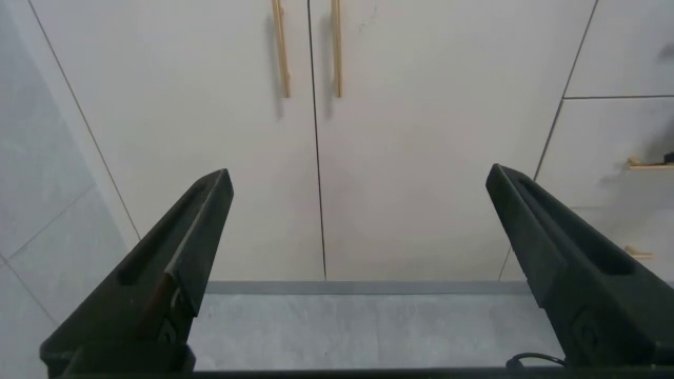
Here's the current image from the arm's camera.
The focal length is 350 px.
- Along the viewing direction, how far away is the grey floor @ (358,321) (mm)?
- 823 millimeters.
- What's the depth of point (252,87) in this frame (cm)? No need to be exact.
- The depth is 54 centimeters.
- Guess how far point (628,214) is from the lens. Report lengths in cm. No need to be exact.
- About 68 centimeters.
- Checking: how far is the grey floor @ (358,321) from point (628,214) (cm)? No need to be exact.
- Close to 61 centimeters.
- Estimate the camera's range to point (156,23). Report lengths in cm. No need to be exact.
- About 49 centimeters from the camera.
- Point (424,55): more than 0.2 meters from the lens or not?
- Yes
